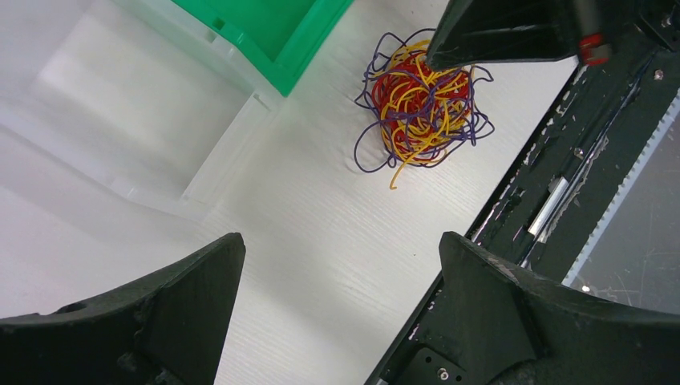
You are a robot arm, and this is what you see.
Query: I want to know how far the surface at (122, 175) is from the camera. Give it in centimeters. Answer in JSON.
Result: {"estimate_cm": 22.0}
Query: Is the surface at (540, 70) nearer than 24 cm to the camera or not? Answer in JSON.
Result: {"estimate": false}
Query: Say the depth of the surface at (633, 262). Give it in centimeters. Answer in JSON.
Result: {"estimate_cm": 38.6}
Query: i need the depth for the surface at (351, 301)
Give it in centimeters. Answer in JSON.
Result: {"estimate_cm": 33.0}
